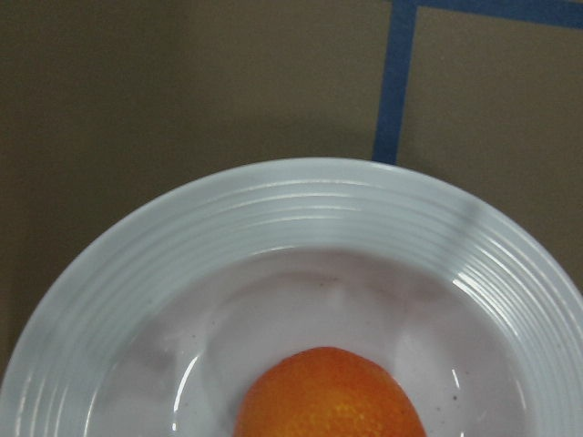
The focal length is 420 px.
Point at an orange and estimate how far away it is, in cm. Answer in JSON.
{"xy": [332, 396], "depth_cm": 13.3}
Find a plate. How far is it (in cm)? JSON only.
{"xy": [274, 209], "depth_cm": 13.6}
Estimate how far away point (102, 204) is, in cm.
16.7
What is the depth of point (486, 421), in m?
0.162
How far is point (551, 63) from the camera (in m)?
0.170
